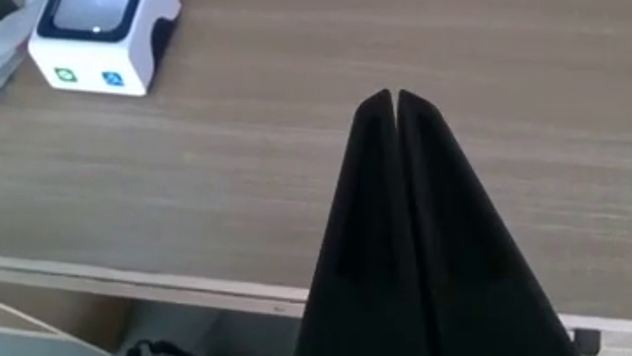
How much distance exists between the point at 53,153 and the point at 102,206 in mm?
71

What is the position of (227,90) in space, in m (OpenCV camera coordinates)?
(-0.076, -0.076, 0.491)

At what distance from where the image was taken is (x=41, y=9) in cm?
47.7

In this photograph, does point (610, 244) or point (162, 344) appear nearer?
point (610, 244)

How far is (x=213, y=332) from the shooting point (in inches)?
42.44

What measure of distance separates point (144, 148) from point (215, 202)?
0.081 metres

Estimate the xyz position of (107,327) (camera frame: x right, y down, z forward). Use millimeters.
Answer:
(-387, 276, 1105)

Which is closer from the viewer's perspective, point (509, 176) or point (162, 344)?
point (509, 176)

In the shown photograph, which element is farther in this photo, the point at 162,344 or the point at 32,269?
the point at 162,344

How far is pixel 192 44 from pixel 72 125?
0.124m

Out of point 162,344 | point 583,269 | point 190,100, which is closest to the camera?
point 583,269

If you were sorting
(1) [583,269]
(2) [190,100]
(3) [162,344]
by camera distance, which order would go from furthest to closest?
1. (3) [162,344]
2. (2) [190,100]
3. (1) [583,269]

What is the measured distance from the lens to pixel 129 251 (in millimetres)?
428

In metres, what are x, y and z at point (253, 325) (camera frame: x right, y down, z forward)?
(-0.114, 0.270, 1.085)

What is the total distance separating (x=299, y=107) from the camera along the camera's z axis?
47.5 cm

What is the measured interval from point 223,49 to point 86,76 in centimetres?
11.7

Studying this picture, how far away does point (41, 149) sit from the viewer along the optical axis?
0.479 meters

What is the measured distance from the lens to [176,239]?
42.9 centimetres

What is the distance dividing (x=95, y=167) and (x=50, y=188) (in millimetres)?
38

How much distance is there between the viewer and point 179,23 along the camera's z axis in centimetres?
53.4

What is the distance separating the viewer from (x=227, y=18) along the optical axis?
0.531 metres

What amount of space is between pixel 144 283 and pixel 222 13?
0.258 metres

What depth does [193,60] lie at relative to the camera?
0.509m
